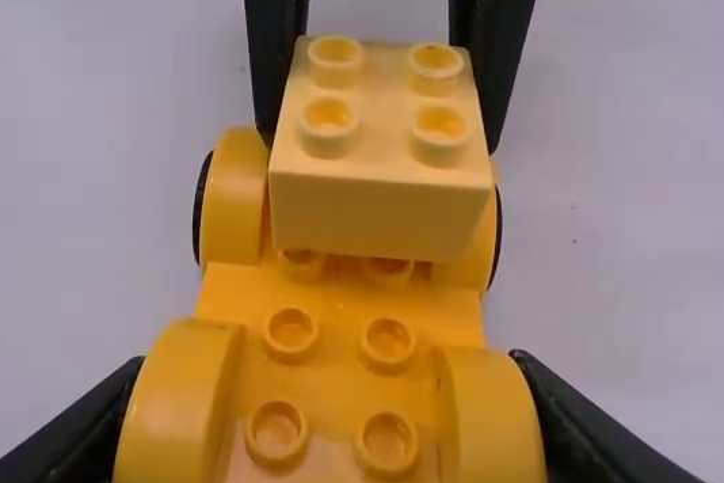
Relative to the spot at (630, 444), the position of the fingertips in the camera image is higher.
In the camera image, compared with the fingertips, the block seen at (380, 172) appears higher.
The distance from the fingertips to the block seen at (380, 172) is 0.04 m.
